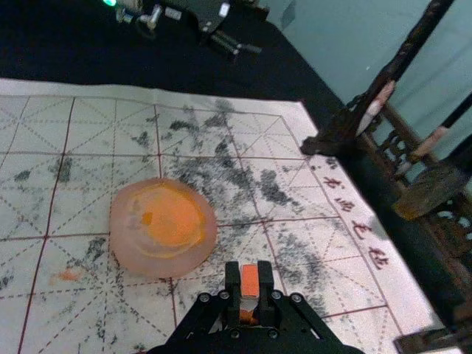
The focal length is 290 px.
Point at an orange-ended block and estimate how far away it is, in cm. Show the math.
Position in the image: (249, 279)
Edges: (250, 265), (250, 296)
Apparent size = 296 - 265 = 31 px
Real size: about 1.6 cm
Depth = focal length * real size / apparent size = 290 * 1.6 / 31 = 15.0 cm
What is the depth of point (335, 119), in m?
0.377
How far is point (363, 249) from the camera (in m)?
0.313
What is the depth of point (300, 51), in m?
0.691
